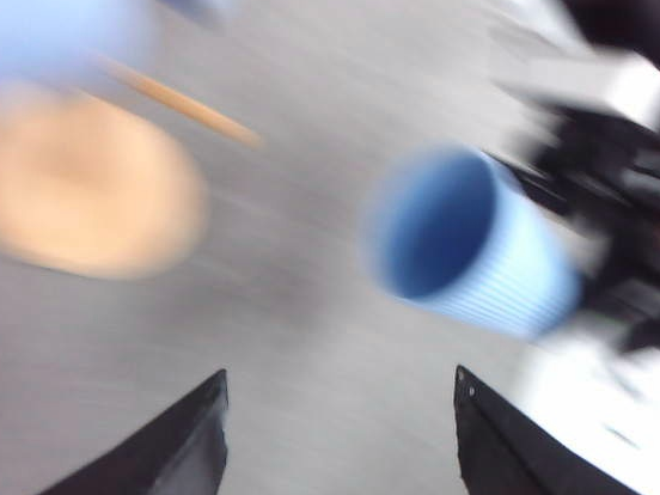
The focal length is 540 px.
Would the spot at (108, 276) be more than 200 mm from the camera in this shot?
Yes
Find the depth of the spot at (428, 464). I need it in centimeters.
Roughly 45.8 cm
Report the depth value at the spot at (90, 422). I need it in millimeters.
Roughly 380 mm
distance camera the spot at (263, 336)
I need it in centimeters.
Roughly 45.2 cm
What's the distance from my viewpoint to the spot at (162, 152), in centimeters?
Roughly 47.4 cm
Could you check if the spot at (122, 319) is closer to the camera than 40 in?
Yes
